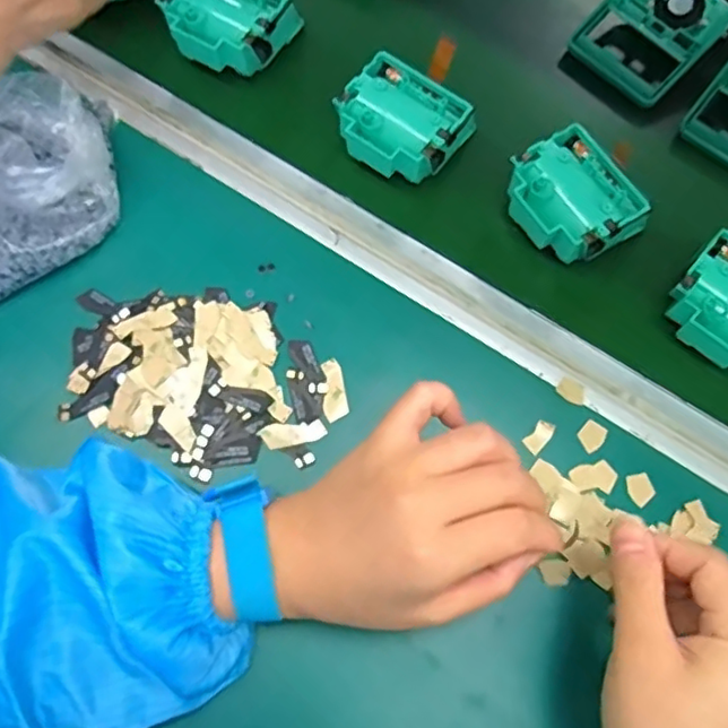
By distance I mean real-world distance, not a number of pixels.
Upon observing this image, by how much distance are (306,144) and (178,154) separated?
0.089 metres

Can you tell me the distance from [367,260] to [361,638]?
0.732 feet

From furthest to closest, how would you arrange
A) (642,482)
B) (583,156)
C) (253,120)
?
(253,120), (583,156), (642,482)

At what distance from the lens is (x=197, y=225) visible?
43.7 cm

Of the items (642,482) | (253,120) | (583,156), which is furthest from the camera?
(253,120)

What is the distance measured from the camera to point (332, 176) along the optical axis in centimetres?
46.8

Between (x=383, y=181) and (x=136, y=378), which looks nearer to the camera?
(x=136, y=378)

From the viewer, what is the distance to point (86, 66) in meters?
0.488

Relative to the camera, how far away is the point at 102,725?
0.312 m

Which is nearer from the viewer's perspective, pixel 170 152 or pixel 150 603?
pixel 150 603

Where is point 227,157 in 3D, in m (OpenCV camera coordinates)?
(-0.092, -0.139, 0.456)

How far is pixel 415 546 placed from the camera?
278mm

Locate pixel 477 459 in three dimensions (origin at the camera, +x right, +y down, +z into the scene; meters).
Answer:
(0.049, 0.042, 0.294)

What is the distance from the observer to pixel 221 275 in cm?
42.1

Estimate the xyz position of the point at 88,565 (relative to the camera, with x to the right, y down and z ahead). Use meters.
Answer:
(-0.117, 0.086, 0.288)

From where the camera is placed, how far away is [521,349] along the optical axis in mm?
415

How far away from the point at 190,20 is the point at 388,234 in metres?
0.200

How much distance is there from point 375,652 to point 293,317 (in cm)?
19.7

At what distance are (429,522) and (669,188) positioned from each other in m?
0.318

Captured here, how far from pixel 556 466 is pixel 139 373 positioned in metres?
0.248

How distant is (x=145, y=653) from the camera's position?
11.37 inches

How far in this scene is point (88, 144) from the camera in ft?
1.337

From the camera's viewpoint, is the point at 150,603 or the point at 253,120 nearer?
the point at 150,603
